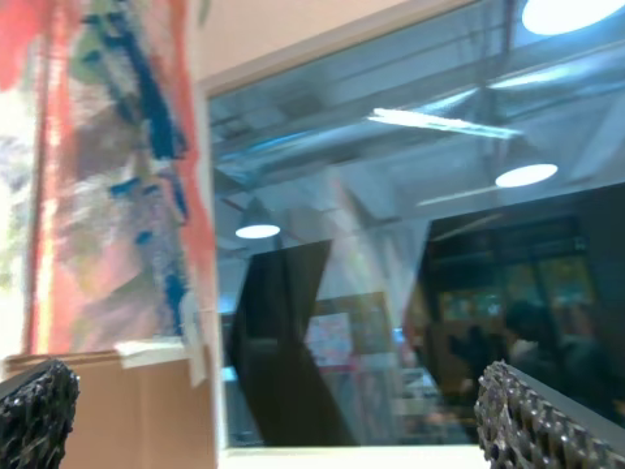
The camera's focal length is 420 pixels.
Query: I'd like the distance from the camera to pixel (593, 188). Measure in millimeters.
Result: 771 mm.
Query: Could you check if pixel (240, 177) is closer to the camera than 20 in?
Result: No.
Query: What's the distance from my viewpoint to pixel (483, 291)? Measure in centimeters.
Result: 79.7 cm.
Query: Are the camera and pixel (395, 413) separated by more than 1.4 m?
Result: No.
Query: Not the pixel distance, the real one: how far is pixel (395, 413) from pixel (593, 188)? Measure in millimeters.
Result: 537 mm.
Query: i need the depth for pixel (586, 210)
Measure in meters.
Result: 0.768 m.
